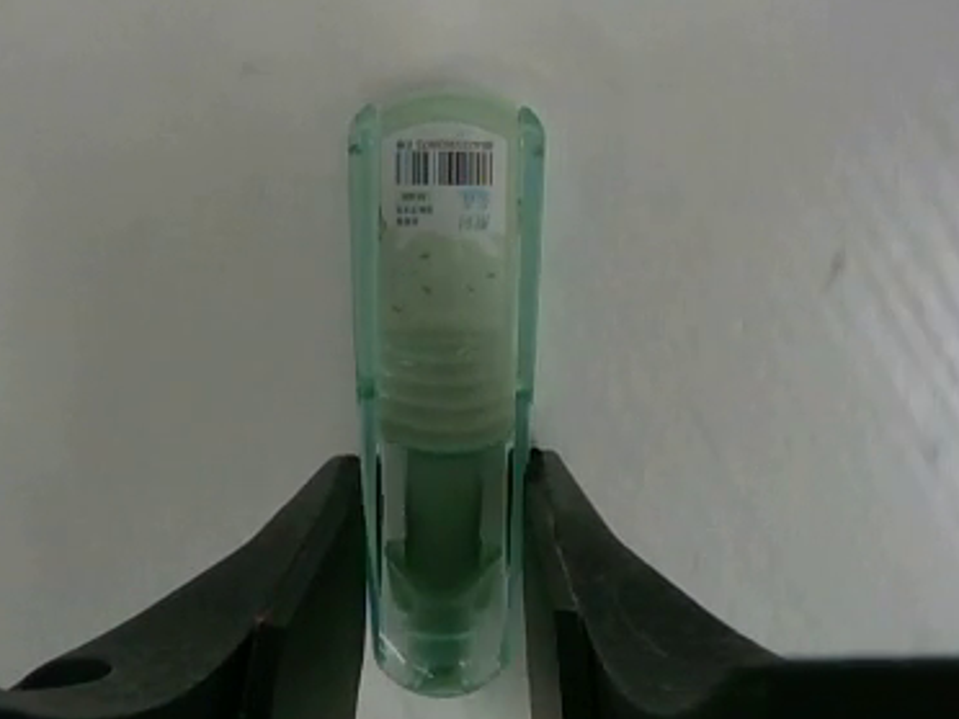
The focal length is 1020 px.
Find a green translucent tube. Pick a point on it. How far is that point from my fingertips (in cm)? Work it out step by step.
Where the fingertips would meet: at (448, 479), depth: about 14.9 cm
Green translucent tube: at (442, 166), depth: about 13.6 cm
Forward = object depth - fingertip depth = 13.6 - 14.9 = -1.3 cm
Right of the fingertips: about 0.0 cm
Down from the fingertips: about -4.3 cm
Straight-line distance = sqrt(forward^2 + right^2 + down^2) = sqrt((-1.3)^2 + 0.0^2 + (-4.3)^2) = 4.5 cm
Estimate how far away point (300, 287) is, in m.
0.16
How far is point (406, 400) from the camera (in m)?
0.14
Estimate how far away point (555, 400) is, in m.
0.15
